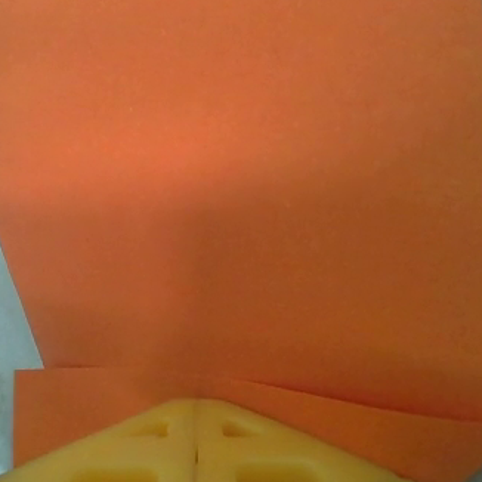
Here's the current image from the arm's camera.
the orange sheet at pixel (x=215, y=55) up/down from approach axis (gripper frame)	Up: 0.06 m
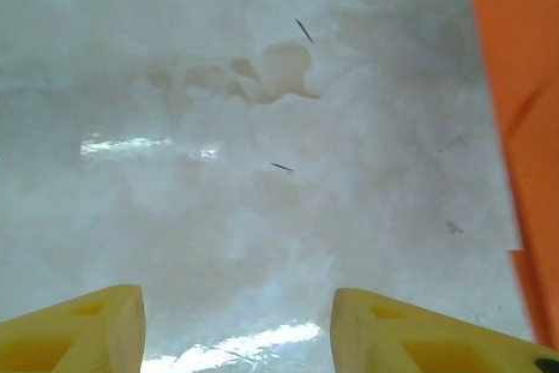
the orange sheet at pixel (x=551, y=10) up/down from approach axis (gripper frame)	Up: 0.04 m
